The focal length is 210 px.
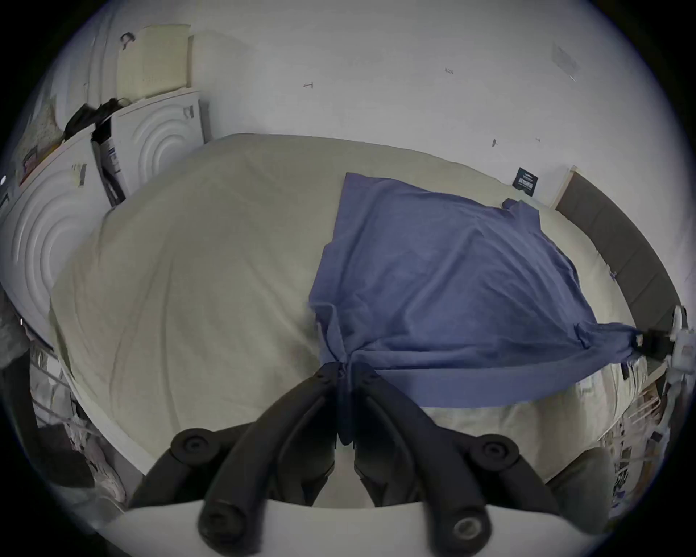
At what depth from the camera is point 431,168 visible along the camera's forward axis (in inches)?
25.23

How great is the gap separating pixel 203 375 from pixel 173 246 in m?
0.230

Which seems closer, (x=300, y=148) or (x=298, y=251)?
(x=298, y=251)

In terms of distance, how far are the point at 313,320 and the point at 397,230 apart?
19.3cm

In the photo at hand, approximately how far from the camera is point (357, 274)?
251 millimetres

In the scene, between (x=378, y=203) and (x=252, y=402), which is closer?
(x=252, y=402)

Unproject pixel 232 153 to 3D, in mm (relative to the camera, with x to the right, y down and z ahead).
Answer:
(-413, -448, 567)

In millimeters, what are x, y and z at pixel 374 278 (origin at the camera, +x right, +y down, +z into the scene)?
(31, -1, 248)

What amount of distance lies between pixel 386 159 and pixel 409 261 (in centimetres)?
52.9

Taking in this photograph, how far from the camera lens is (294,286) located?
23.4cm

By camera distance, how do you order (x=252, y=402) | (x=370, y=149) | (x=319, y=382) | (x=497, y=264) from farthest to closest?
(x=370, y=149), (x=497, y=264), (x=252, y=402), (x=319, y=382)

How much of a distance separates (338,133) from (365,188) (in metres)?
0.718

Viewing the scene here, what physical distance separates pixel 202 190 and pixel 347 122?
2.572 ft

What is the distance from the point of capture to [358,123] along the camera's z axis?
0.808 metres

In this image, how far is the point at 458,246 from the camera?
0.300 metres

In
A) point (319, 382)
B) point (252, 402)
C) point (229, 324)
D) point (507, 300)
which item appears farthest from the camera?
point (507, 300)

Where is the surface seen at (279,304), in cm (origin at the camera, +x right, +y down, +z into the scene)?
(-7.6, 2.8, 21.7)

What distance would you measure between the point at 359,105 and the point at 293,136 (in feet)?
1.153

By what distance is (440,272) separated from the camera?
0.856 feet

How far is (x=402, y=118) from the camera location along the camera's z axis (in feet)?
2.496

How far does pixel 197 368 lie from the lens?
0.522ft

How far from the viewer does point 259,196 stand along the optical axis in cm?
35.8

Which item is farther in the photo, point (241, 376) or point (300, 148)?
point (300, 148)
